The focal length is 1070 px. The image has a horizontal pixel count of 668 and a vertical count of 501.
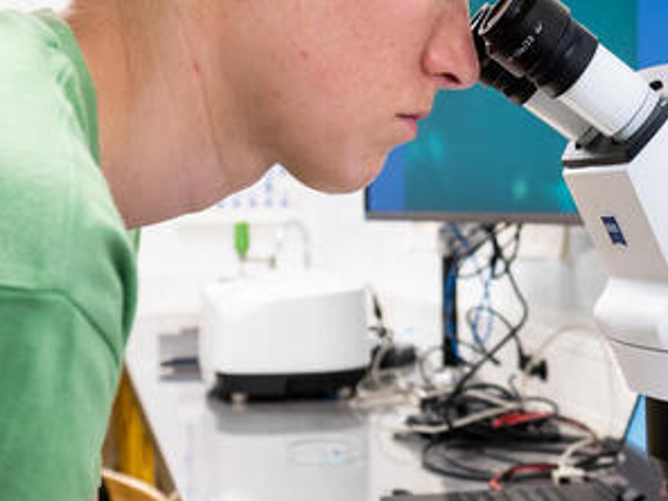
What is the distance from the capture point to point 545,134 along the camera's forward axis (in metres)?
1.60

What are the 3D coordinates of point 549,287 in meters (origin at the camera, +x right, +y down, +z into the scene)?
(0.42, 0.07, 2.08)

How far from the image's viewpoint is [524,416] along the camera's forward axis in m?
1.66

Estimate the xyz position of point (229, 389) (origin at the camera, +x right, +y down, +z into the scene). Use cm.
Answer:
(-18, 25, 202)

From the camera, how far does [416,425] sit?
1.71 metres

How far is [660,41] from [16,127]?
1.05 m

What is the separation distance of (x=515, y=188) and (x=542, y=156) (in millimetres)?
92

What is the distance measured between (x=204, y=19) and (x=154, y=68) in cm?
5

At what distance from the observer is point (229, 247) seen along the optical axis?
490 centimetres

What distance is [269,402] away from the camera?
79.6 inches

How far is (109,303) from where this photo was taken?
0.50 m

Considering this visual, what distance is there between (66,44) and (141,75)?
80 millimetres

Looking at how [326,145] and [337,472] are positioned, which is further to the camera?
[337,472]

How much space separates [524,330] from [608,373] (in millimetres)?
435

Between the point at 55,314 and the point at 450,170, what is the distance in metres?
1.43

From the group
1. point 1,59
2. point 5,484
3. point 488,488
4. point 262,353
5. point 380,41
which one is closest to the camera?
point 5,484

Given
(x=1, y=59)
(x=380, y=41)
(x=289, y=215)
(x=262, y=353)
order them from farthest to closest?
(x=289, y=215)
(x=262, y=353)
(x=380, y=41)
(x=1, y=59)

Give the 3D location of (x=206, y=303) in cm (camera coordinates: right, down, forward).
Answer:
(-23, 10, 213)

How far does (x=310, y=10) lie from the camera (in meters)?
0.71

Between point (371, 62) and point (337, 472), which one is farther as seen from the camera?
point (337, 472)

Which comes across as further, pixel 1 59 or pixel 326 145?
pixel 326 145

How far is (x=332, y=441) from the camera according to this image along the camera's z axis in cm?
167

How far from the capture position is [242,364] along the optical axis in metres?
1.98
